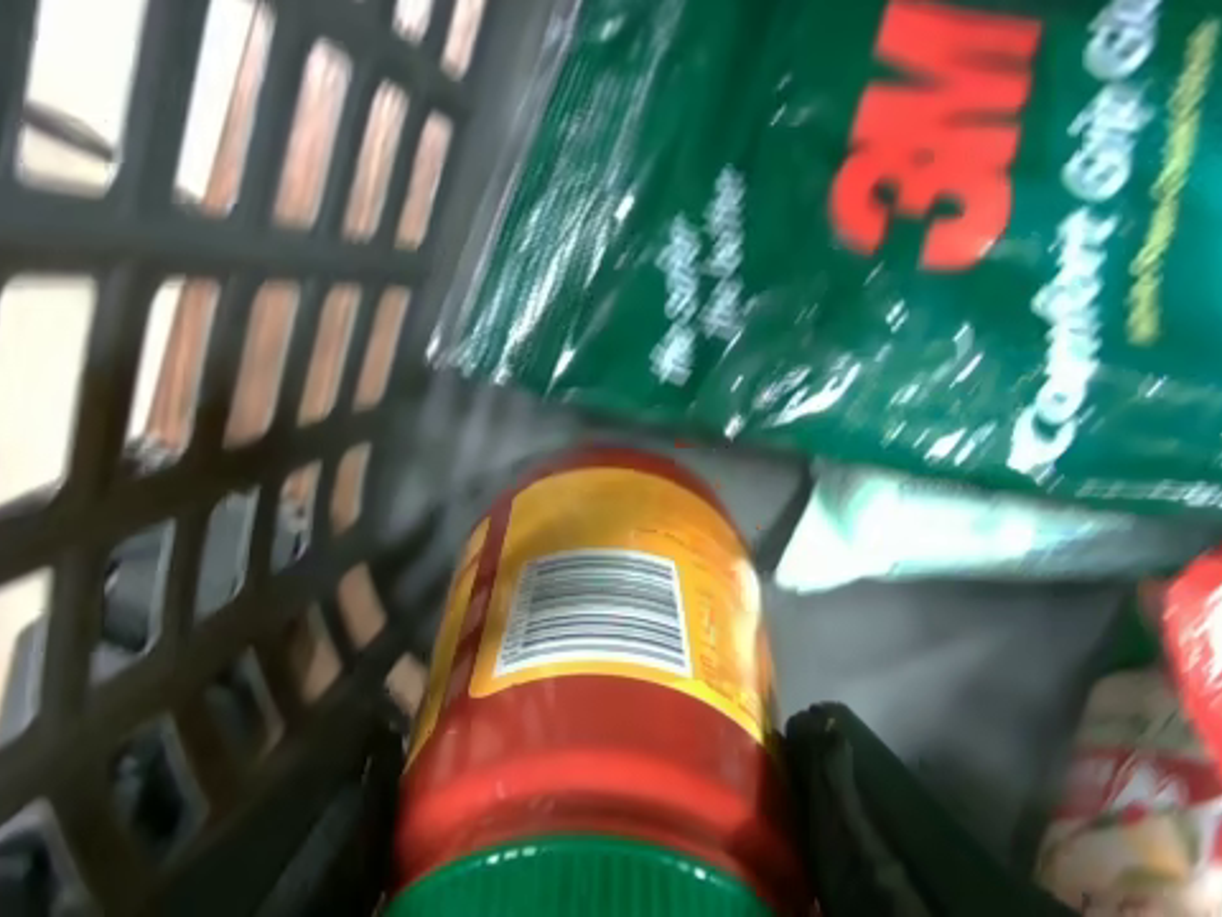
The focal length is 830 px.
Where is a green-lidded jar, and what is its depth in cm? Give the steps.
Location: (574, 874)
Edge pixels: (423, 876), (731, 876)
Size in pixels = 731 - 423 = 308 px
Actual size ~ 2.3 cm
Distance from the camera = focal length * actual size / size in pixels = 830 * 2.3 / 308 = 6.2 cm
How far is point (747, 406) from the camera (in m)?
0.158
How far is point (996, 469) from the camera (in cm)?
14.7
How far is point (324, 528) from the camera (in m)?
0.177
